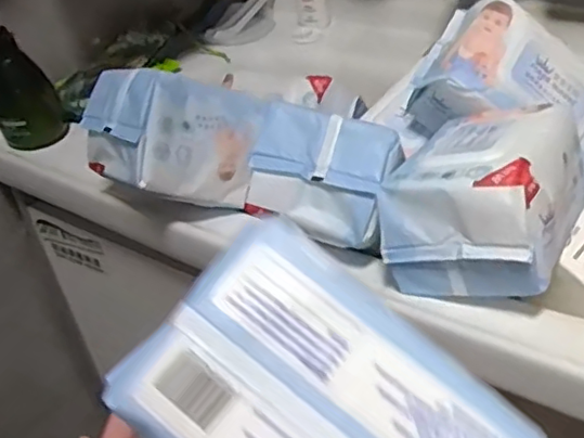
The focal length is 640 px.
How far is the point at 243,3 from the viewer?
36.30 inches

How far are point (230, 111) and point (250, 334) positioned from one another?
310 mm

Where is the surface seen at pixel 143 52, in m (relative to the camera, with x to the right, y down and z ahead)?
(-0.181, -0.203, 0.801)

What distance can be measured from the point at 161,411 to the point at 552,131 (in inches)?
13.57

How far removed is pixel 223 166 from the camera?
53.7cm

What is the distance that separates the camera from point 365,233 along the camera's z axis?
46.4cm

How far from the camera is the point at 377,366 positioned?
0.855 feet

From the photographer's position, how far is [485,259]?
0.404 metres

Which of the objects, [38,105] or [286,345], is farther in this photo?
[38,105]

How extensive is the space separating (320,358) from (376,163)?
8.94 inches

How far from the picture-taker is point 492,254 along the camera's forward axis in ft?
1.312

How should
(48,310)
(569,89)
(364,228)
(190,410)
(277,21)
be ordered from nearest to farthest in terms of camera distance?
(190,410), (364,228), (569,89), (48,310), (277,21)

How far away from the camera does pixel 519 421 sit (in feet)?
0.837

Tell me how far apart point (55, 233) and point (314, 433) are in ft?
1.861

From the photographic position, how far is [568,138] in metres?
0.477

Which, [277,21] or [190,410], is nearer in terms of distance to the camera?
[190,410]

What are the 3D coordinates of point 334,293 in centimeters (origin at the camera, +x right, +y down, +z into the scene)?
(1.8, 3.2, 27.0)

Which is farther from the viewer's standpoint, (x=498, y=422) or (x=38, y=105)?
(x=38, y=105)

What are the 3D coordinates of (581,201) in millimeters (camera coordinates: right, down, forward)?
(229, -14, 498)

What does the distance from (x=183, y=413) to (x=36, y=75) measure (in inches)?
21.60

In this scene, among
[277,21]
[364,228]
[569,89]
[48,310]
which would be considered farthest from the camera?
[277,21]

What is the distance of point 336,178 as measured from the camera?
46.5 centimetres

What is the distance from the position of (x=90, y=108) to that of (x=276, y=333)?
357 mm
